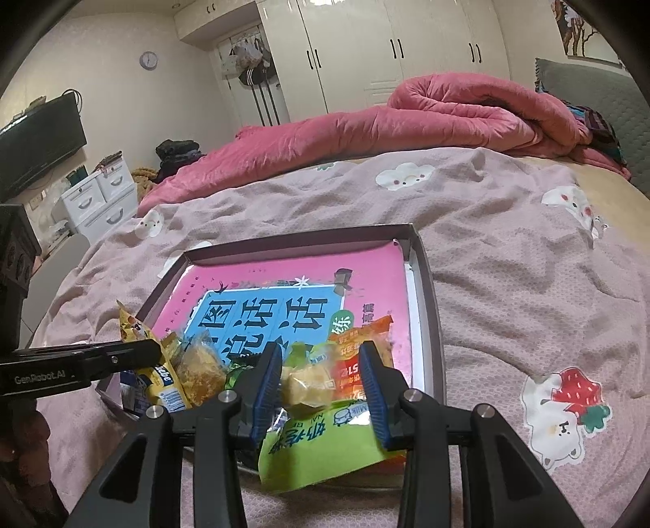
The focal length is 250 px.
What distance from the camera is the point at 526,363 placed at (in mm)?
131

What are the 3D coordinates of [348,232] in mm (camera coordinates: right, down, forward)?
(28, -55, 257)

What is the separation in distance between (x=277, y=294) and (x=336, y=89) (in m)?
2.505

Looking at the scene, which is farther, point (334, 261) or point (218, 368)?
point (334, 261)

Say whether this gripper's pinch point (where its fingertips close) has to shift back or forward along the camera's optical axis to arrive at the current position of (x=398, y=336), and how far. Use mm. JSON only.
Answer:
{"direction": "forward", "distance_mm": 51}

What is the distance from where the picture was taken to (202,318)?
247 mm

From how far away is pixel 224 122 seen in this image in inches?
100.91

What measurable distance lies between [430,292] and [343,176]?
31.0cm

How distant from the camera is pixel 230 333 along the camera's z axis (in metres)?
0.221

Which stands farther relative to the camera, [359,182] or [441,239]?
[359,182]

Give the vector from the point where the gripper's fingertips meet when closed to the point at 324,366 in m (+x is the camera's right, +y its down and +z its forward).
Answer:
(0.000, 0.010, 0.006)

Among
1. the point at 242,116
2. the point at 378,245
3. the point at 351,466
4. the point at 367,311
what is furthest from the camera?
the point at 242,116

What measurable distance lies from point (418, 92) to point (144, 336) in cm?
97.3

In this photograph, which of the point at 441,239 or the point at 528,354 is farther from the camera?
the point at 441,239

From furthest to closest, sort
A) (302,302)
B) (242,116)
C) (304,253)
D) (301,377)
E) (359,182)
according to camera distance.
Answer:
(242,116) > (359,182) > (304,253) > (302,302) > (301,377)

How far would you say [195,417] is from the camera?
0.068m

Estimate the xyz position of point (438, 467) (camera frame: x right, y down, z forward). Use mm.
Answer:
(30, 48, 47)

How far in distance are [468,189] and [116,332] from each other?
1.808ft

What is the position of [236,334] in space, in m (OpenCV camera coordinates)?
(-0.079, 0.047, 0.219)

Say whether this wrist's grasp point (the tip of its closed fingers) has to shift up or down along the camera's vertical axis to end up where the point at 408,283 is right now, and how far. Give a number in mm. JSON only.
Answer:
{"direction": "up", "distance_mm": 37}

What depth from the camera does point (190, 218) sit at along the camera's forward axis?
0.418m

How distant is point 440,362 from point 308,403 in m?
0.079

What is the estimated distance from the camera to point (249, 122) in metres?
2.749

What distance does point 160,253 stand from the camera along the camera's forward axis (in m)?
0.373

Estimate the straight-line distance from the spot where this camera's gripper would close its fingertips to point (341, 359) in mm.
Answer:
23

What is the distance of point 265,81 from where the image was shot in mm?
2309

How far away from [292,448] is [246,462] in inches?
1.50
